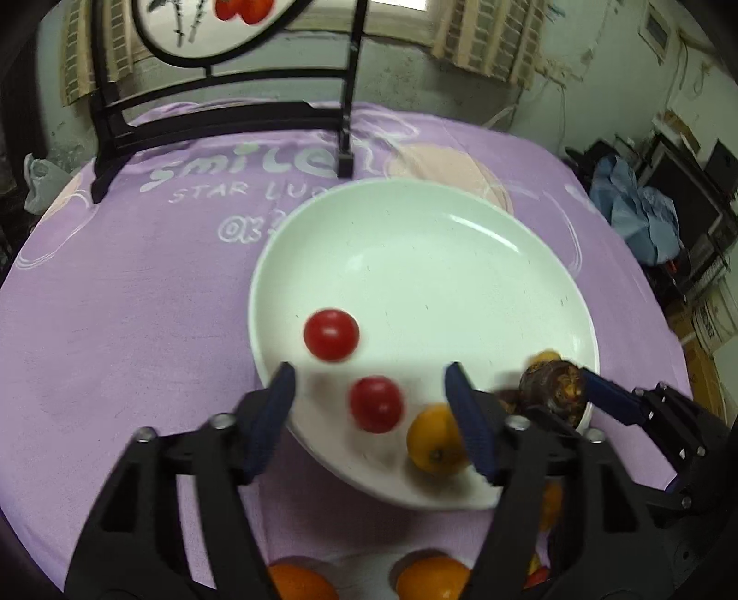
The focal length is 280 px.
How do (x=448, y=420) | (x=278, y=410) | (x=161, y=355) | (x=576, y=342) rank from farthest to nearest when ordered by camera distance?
(x=576, y=342)
(x=161, y=355)
(x=448, y=420)
(x=278, y=410)

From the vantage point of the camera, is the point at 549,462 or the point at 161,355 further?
the point at 161,355

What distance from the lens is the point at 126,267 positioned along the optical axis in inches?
6.99

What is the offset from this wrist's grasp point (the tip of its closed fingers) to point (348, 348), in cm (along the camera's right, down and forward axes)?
(-1.1, -0.5, 2.1)

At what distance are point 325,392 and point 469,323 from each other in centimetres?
11.3

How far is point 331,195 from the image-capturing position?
0.694ft

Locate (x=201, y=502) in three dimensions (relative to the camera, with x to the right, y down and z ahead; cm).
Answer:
(-3.7, 4.7, 4.2)

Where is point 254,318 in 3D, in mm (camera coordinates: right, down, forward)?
(-60, 13, 141)

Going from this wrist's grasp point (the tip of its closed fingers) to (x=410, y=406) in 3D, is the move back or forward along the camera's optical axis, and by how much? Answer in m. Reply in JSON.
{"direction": "forward", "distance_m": 0.026}

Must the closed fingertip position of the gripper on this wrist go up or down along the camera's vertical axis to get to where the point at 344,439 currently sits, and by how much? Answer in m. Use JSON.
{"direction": "down", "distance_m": 0.039}

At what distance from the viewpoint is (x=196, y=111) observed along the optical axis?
0.255m

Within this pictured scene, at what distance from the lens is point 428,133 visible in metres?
0.363

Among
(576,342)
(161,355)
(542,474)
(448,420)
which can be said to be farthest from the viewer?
(576,342)

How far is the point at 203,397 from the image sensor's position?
0.460ft

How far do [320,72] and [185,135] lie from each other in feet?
0.626

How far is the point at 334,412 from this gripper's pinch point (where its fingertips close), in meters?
0.036

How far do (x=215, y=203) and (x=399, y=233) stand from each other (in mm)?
172

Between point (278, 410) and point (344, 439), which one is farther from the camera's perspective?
point (344, 439)

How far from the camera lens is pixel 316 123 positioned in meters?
0.296

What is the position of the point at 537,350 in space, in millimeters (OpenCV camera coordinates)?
(133, 45, 191)

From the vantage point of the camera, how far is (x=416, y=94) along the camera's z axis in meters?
0.786

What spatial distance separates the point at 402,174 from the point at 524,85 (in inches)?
29.05

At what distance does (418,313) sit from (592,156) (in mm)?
1109

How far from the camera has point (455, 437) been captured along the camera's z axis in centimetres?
11.0

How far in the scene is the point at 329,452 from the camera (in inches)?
4.42

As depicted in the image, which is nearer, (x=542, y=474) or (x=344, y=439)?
(x=542, y=474)

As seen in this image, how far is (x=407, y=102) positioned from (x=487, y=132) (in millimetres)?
552
